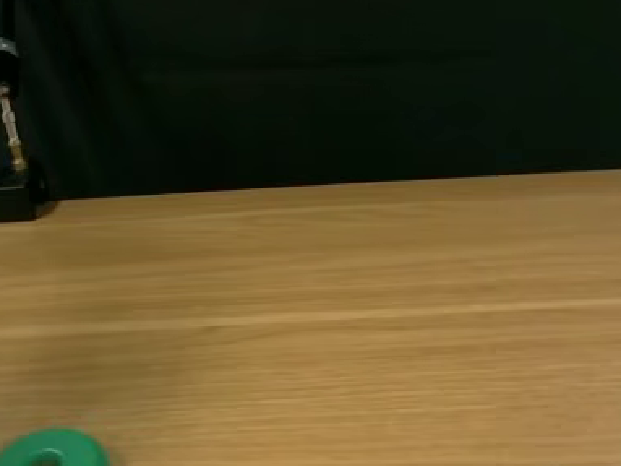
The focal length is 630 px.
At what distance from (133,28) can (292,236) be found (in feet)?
1.01

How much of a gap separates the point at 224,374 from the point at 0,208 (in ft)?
1.07

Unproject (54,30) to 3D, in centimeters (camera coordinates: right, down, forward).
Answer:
(-27.2, -21.7, 65.6)

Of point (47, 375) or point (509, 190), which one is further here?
point (509, 190)

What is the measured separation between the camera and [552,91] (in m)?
0.74

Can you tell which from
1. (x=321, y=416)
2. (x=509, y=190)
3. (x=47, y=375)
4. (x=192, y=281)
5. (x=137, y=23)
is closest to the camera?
(x=321, y=416)

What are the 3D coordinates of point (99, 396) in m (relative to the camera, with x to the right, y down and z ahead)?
(-0.121, 0.094, 0.344)

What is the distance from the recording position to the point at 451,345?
0.39 metres

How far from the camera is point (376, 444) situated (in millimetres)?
317

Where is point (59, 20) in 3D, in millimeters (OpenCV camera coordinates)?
(-265, -225, 653)

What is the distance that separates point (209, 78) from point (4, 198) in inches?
10.16

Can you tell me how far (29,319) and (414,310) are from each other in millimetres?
263

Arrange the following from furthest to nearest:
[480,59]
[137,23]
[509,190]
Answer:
[480,59] → [137,23] → [509,190]

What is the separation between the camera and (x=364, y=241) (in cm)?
52.0

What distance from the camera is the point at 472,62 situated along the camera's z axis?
716 millimetres

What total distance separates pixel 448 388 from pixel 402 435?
0.05 m

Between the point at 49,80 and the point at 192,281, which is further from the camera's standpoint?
the point at 49,80

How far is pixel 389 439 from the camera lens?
1.049 ft

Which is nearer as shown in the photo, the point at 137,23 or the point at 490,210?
the point at 490,210

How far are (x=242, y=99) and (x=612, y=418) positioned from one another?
49.7cm

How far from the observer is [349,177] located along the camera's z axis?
756mm

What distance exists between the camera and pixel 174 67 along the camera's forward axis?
68.4 cm

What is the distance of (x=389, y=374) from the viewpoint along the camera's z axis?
1.203 ft
